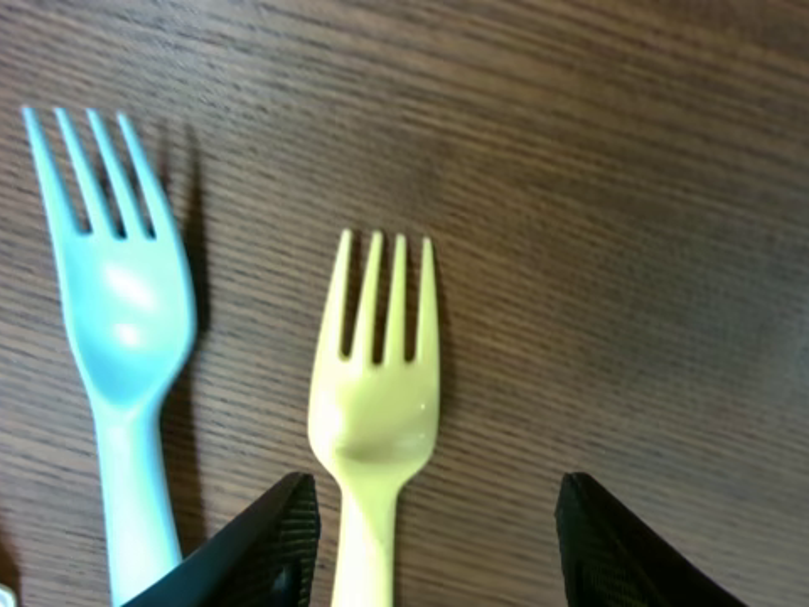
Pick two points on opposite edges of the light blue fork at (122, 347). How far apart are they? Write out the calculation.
Physical size ≈ 2.3 cm
Opposite edges: (74, 356), (193, 334)
Size in the image = √((193 − 74)² + (356 − 334)²) = 121 px
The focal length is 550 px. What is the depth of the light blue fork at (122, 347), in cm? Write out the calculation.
Depth = focal length × physical size ÷ size in the image = 550 × 2.3 ÷ 121 = 10.5 cm
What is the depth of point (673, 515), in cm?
13.2
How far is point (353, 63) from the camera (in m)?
0.10
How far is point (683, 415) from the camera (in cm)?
12.3
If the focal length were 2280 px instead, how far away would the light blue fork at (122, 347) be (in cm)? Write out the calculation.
Depth = focal length × physical size ÷ size in the image = 2280 × 2.3 ÷ 121 = 43.3 cm
